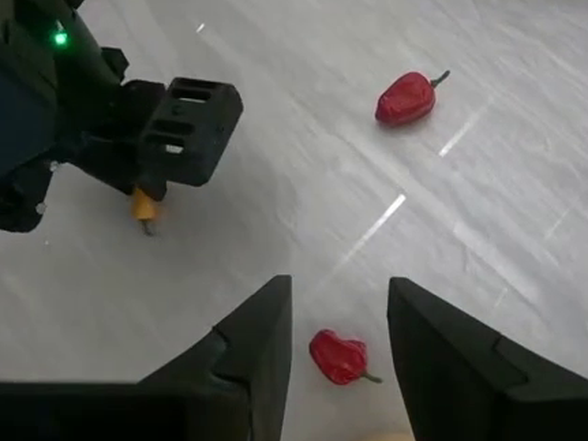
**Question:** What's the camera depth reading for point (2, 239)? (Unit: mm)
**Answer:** Around 338 millimetres

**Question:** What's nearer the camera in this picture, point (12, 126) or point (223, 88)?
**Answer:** Point (12, 126)

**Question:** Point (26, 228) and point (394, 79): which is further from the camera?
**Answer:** Point (394, 79)

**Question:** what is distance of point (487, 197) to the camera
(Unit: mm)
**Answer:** Around 277 millimetres

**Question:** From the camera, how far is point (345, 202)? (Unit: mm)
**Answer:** Around 293 millimetres

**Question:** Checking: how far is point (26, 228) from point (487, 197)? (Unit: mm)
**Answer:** Around 255 millimetres

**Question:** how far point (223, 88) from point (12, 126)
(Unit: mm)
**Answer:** Around 112 millimetres

